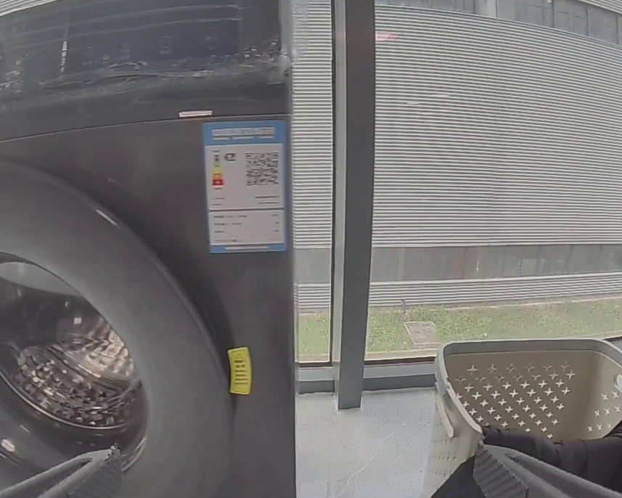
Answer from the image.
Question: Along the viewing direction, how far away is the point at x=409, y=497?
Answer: About 0.686 m.

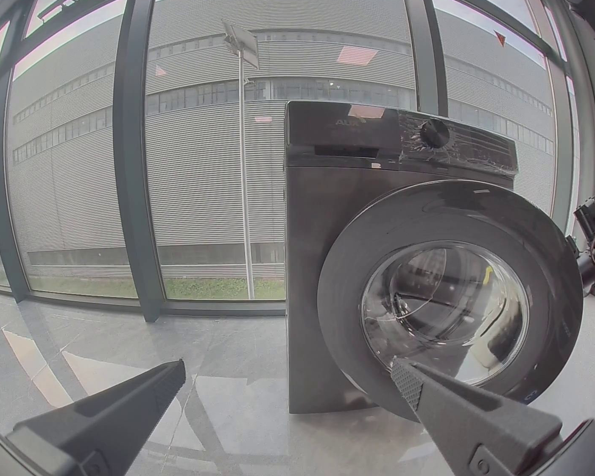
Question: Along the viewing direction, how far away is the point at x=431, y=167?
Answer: About 0.393 m.

